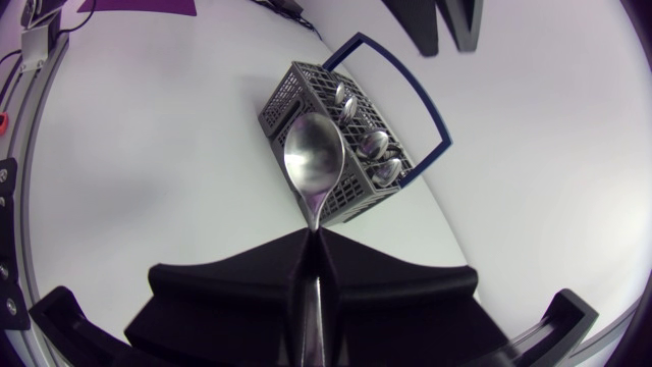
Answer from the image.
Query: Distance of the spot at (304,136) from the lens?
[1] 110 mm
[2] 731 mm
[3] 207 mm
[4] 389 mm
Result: 1
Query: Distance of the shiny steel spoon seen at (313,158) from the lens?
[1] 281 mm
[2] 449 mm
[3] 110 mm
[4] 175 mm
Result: 3
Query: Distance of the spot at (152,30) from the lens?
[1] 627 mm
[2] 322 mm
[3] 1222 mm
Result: 2
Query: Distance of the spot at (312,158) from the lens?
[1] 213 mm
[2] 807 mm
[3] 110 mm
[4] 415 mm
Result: 3
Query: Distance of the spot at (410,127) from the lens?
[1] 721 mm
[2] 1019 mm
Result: 1
